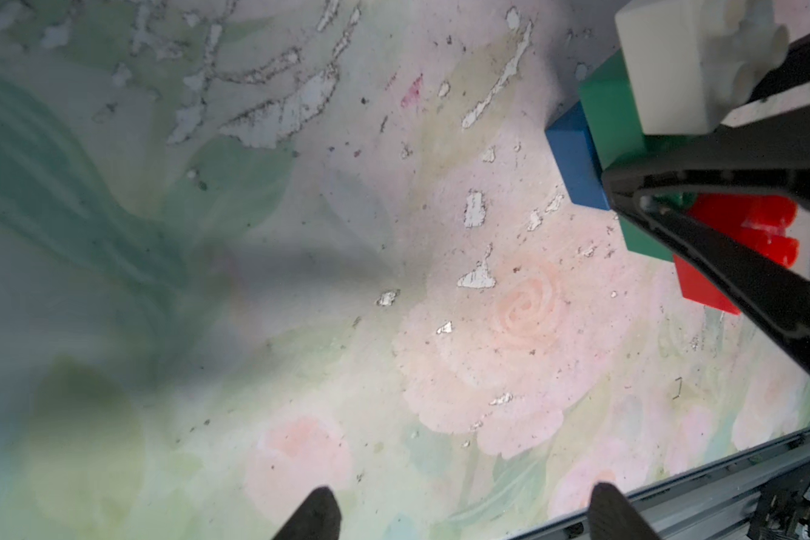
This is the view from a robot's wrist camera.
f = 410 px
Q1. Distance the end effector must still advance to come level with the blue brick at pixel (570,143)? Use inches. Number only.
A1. 3.3

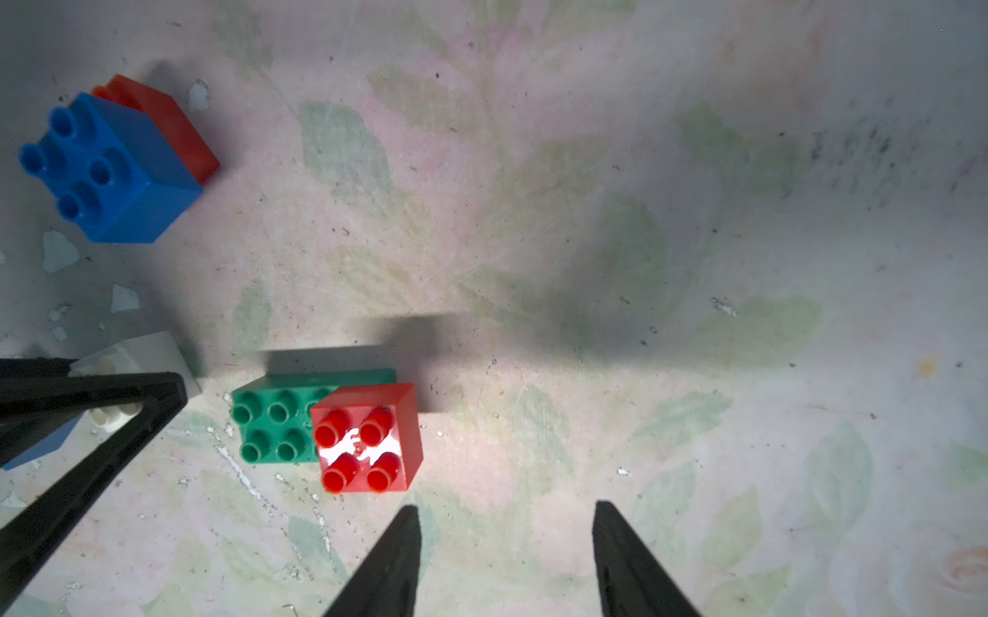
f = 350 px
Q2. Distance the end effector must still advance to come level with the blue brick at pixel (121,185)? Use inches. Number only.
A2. 2.1

